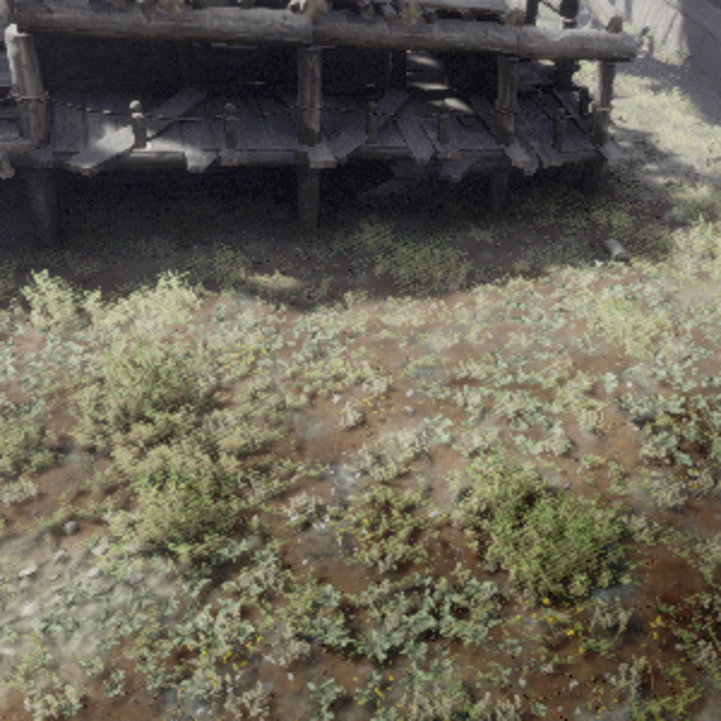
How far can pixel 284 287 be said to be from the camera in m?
14.7

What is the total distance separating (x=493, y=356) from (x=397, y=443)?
270 centimetres

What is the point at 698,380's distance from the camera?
11.4m

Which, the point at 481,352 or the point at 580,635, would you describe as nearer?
the point at 580,635

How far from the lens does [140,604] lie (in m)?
8.90

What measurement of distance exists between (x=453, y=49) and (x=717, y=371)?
26.8ft

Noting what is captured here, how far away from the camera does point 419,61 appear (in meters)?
19.4

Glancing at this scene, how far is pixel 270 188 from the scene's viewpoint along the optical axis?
1825 centimetres

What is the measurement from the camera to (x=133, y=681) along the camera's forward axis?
816 cm

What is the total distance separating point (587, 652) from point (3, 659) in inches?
235

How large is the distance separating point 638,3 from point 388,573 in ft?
107

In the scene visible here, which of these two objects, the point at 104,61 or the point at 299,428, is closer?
the point at 299,428

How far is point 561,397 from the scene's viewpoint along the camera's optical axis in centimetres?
1167

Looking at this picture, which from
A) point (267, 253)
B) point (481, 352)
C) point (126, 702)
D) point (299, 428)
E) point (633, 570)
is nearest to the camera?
point (126, 702)

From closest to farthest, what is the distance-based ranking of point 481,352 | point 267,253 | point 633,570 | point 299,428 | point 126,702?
point 126,702 < point 633,570 < point 299,428 < point 481,352 < point 267,253

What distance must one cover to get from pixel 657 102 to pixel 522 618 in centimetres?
2127

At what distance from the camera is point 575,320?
1352 centimetres

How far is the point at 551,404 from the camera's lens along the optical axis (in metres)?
11.6

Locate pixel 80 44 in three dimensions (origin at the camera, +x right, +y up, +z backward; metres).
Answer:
(-4.92, 5.78, -15.71)

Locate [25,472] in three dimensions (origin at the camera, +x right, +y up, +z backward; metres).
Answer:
(-4.14, -1.46, -10.90)

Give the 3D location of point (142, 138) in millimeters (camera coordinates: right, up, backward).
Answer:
(-3624, 3867, -14693)

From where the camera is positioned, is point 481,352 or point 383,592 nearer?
point 383,592

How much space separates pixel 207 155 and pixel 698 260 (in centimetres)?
969
